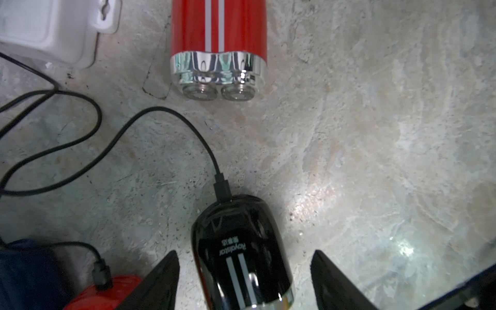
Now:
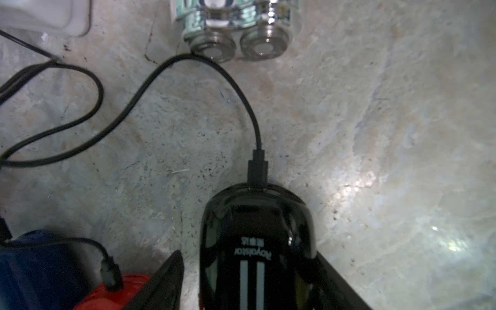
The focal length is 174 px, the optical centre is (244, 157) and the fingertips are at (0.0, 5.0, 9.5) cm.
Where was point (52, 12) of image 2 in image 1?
[66, 53]
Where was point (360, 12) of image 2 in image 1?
[305, 73]
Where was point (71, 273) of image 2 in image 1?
[57, 278]
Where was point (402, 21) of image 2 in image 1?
[331, 81]
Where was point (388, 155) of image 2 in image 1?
[326, 171]
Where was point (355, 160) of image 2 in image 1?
[304, 175]
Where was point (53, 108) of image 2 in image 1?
[50, 125]
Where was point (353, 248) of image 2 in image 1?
[304, 242]
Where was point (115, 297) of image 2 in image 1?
[106, 295]
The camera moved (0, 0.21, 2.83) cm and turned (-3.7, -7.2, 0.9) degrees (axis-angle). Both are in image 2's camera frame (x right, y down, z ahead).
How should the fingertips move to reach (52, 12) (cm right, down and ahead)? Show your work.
In image 1: (66, 53)
Lens distortion: small
Corrected for the turn = (66, 53) rotated by (3.7, 7.2, -0.9) degrees = (99, 52)
Parallax in x = 99 − 52 = 47 px
Pixels from centre = 99 − 244 = -145 px
Depth = (focal length × move right − pixels from centre × move ahead) ÷ parallax = (174 × 0 − (-145) × 2.83) ÷ 47 = (0 − (-410.35)) ÷ 47 = 410.35 ÷ 47 = 8.7 cm
Right of the camera ≈ -9.7 cm
Down from the camera ≈ -6.9 cm
Offset = (right, down, depth) − fingertips = (-9.7, -6.9, 8.7) − (0.0, 5.0, 9.5) = (-9.7, -11.9, -0.8) cm
If I closed now, would that point be between the fingertips? no
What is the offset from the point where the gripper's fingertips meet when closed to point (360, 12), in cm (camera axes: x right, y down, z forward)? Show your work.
In image 1: (305, 73)
Lens distortion: small
Corrected for the turn = (305, 73) rotated by (3.7, 7.2, -0.9) degrees = (332, 52)
Parallax in y = 52 − 12 = 40 px
Pixels from centre = 52 − 157 = -105 px
Depth = (focal length × move down − pixels from centre × move ahead) ÷ parallax = (174 × 0.21 − (-105) × 2.83) ÷ 40 = (36.54 − (-297.15)) ÷ 40 = 333.69 ÷ 40 = 8.3 cm
Right of the camera ≈ 5.6 cm
Down from the camera ≈ -6.6 cm
Offset = (right, down, depth) − fingertips = (5.6, -6.6, 8.3) − (0.0, 5.0, 9.5) = (5.6, -11.6, -1.2) cm
If I closed now, would that point be between the fingertips? no
